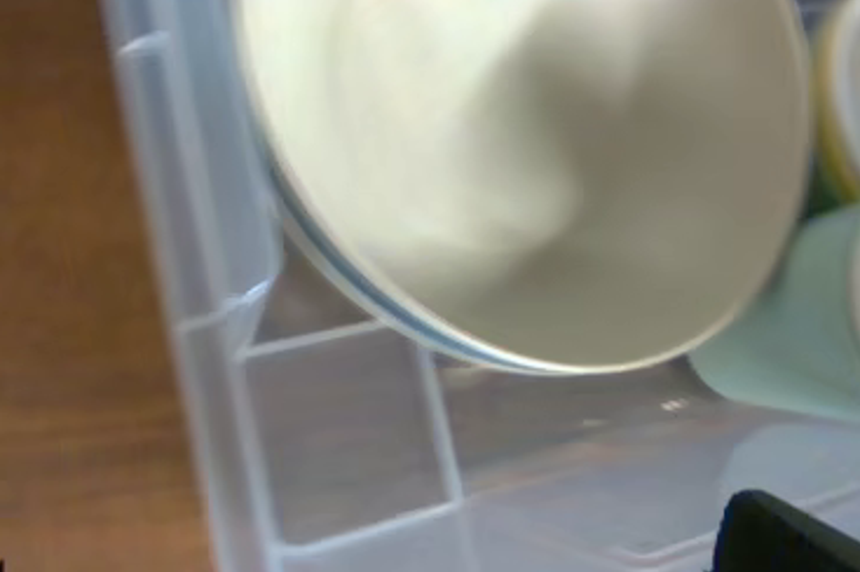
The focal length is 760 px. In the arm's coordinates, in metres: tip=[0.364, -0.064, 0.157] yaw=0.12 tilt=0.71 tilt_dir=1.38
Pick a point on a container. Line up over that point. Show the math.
Container: at (465, 512)
Going straight down, the gripper lands at: (231, 469)
Error right in the picture ≈ 0.084 m
Error up in the picture ≈ -0.015 m
Picture right, in the arm's axes = (cos(yaw), sin(yaw)) = (cos(0.12), sin(0.12)) = (0.993, 0.120)
Picture up, in the arm's axes = (-sin(yaw), cos(yaw)) = (-0.120, 0.993)
Move = error right × picture right + error up × picture up = 0.084 × (0.993, 0.120) + (-0.015) × (-0.120, 0.993) = (0.085, -0.005) m
Goal = tip + move = (0.364, -0.064) + (0.085, -0.005) = (0.449, -0.069) m
Distance to move = √(0.085² + (-0.005)²) = 0.085 m
Lined up already (within 0.02 m)? 0.085 ≥ 0.02, so no
